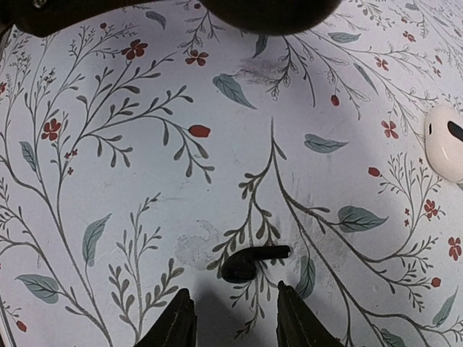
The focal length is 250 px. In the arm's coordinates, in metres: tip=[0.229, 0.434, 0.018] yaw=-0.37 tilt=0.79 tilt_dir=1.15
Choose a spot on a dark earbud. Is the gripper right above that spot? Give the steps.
Dark earbud: pixel (239, 267)
Where the gripper would land: (234, 294)
Gap right in the image: about 0.001 m
Gap up in the image: about 0.013 m
Image right, in the arm's axes = (cos(yaw), sin(yaw)) = (cos(-0.37), sin(-0.37)) = (0.932, -0.362)
Image up, in the arm's axes = (-sin(yaw), cos(yaw)) = (0.362, 0.932)
Move = gap right * image right + gap up * image up = 0.001 * (0.932, -0.362) + 0.013 * (0.362, 0.932) = (0.006, 0.012) m
Target = tip + move = (0.229, 0.434) + (0.006, 0.012) = (0.235, 0.446) m
Length of the move = sqrt(0.006^2 + 0.012^2) = 0.013 m
Lined up (within 0.02 m)? 0.013 < 0.02, so yes
